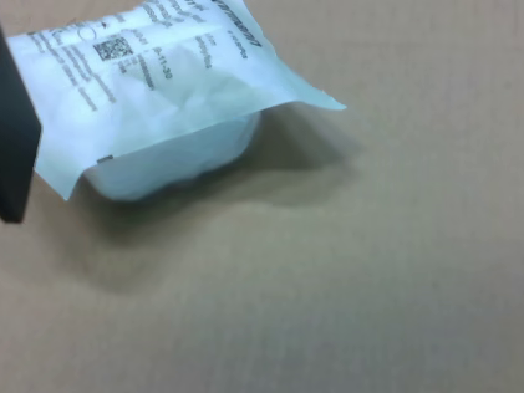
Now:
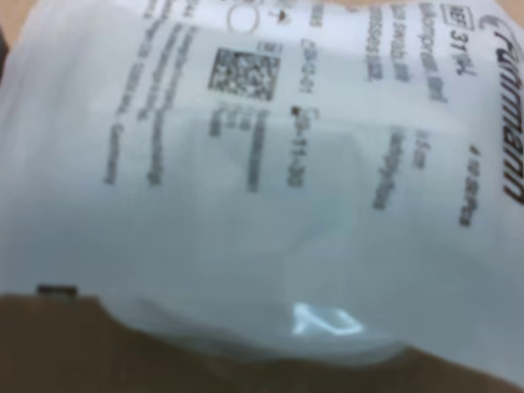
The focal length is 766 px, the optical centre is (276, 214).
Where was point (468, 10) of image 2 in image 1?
out of view
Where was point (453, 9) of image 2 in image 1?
out of view
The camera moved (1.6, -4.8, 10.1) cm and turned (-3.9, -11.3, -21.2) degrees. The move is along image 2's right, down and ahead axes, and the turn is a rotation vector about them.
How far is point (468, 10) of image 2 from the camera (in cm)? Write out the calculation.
Same point in image 1: out of view, so can't triangulate
Depth by eye ≈ 12.1 cm
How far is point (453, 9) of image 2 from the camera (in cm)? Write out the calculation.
Same point in image 1: out of view, so can't triangulate
Depth by eye ≈ 12.1 cm
